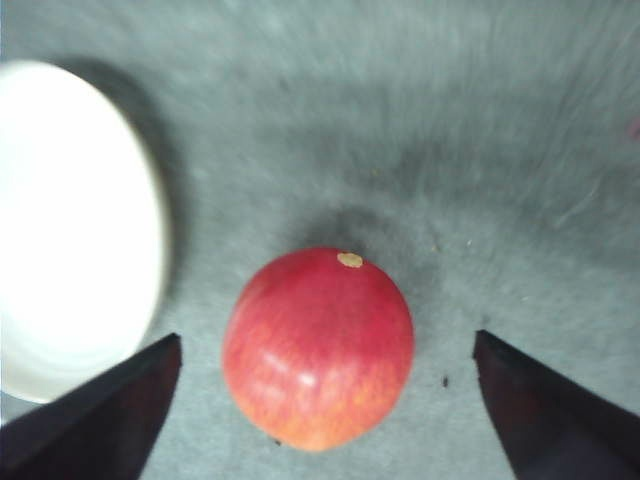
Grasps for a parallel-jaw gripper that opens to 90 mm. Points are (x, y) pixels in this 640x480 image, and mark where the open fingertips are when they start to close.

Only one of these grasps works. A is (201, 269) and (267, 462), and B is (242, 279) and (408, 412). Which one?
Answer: B

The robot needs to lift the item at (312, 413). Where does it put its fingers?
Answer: [[259, 253], [388, 435]]

